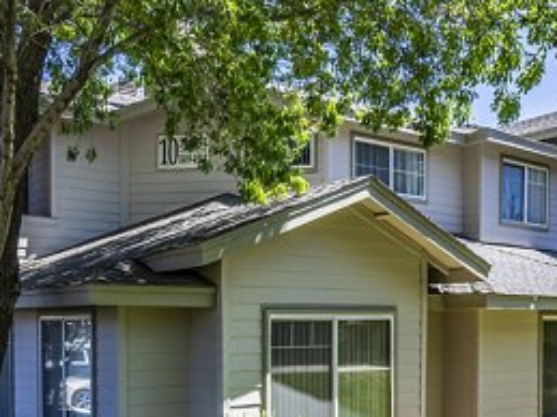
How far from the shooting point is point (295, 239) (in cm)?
983

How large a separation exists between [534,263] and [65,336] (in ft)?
26.9

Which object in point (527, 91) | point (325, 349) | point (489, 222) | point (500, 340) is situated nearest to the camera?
point (527, 91)

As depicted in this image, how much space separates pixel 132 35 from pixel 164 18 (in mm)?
819

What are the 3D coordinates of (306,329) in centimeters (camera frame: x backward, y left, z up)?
(-979, -37, -157)

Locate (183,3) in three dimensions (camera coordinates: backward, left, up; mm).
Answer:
(-7390, 829, 1858)

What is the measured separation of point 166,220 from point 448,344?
4.93 metres

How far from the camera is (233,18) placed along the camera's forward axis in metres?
7.70

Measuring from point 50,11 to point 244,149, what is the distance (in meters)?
2.50

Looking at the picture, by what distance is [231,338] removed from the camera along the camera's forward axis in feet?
30.0

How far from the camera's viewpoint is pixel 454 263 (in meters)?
10.5

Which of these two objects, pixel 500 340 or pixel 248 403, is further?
pixel 500 340

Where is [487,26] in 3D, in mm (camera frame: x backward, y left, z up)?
(-8253, -2270, 1966)

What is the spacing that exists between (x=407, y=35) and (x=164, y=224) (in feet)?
16.8

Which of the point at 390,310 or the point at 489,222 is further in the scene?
the point at 489,222

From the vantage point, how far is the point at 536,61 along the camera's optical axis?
8171mm

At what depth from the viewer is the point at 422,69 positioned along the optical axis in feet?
29.7

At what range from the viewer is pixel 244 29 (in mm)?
7868

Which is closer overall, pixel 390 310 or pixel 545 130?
pixel 390 310

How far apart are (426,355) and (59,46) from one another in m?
6.61

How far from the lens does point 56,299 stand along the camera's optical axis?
9646 millimetres

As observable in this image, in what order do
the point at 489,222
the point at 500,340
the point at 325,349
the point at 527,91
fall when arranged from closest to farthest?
the point at 527,91 < the point at 325,349 < the point at 500,340 < the point at 489,222

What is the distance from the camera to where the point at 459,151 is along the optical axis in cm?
1487
